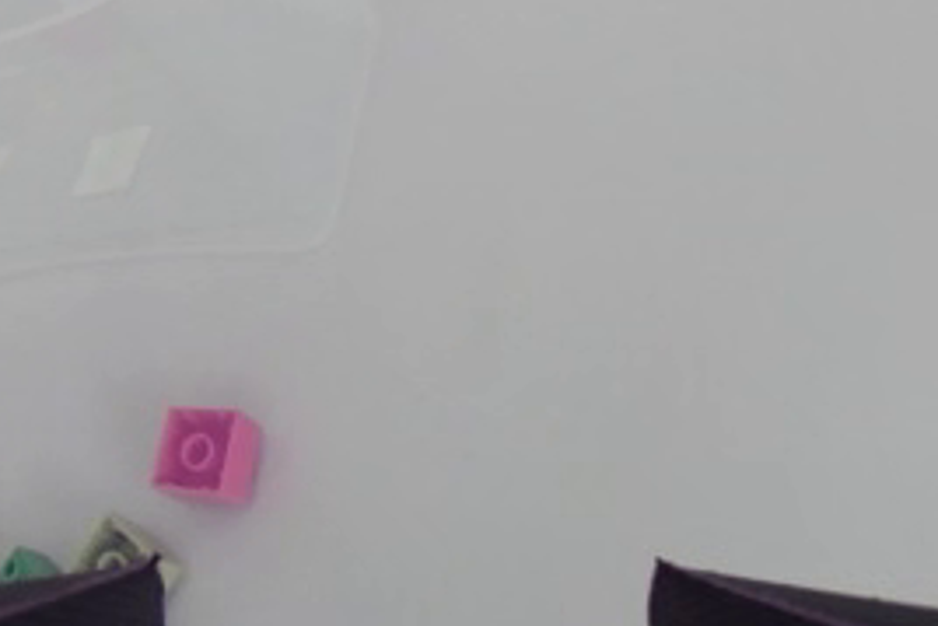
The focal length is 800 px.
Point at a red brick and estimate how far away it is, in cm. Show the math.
Location: (208, 449)
Edge pixels: (200, 500), (215, 407)
Span in the image = sqrt((215 - 200)^2 + (500 - 407)^2) = 94 px
Actual span: about 3.5 cm
Depth = focal length * actual span / span in the image = 800 * 3.5 / 94 = 29.8 cm
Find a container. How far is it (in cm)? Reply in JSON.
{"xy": [85, 75], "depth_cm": 21.0}
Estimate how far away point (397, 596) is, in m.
0.257
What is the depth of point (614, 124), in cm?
30.4
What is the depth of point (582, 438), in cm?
26.0
